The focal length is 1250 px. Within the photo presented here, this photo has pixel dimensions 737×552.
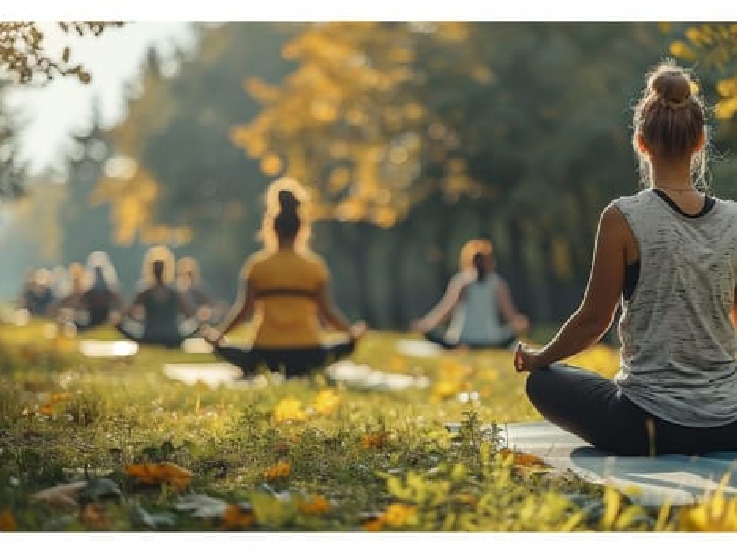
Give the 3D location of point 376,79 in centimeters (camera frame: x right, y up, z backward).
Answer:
(18, 454, -2902)

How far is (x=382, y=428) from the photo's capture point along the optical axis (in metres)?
6.39

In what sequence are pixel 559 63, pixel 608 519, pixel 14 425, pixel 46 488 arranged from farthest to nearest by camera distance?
pixel 559 63 → pixel 14 425 → pixel 46 488 → pixel 608 519

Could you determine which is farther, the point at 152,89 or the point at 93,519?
the point at 152,89

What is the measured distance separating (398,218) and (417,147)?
268cm

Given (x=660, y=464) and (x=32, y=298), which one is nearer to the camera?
(x=660, y=464)

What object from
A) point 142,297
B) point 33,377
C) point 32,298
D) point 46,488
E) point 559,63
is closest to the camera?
point 46,488

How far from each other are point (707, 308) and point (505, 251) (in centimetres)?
3339

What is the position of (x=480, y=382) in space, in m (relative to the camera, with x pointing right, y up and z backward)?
(0.98, -0.93, -10.89)

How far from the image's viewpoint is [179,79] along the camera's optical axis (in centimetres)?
4606

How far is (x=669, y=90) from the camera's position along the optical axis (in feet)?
17.7

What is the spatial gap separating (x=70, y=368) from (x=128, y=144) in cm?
2915

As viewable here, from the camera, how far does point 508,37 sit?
28846 millimetres

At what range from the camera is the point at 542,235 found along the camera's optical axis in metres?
32.3

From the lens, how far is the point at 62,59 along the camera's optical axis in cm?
749

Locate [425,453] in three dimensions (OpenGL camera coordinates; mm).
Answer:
(269, -841, -5936)

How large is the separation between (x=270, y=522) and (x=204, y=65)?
43540mm

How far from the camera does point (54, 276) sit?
1942 inches

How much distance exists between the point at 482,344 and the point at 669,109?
1314 cm

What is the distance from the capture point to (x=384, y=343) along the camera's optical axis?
2412 centimetres

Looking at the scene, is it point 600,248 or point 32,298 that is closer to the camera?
point 600,248

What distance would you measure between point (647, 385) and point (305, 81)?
1012 inches

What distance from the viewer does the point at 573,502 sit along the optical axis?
4775 millimetres
